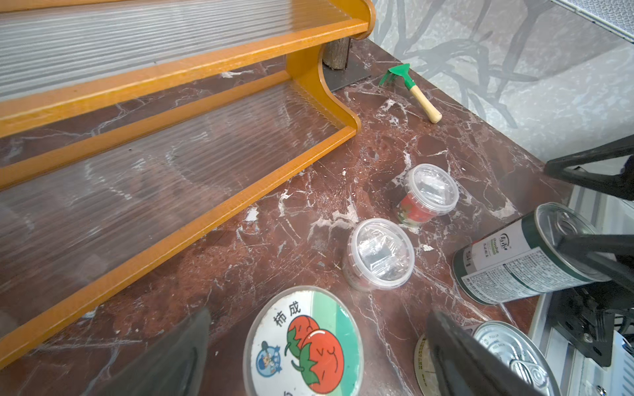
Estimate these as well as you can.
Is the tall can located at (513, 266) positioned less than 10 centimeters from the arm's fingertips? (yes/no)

No.

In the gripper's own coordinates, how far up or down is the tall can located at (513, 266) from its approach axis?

Down: 7.6 centimeters.

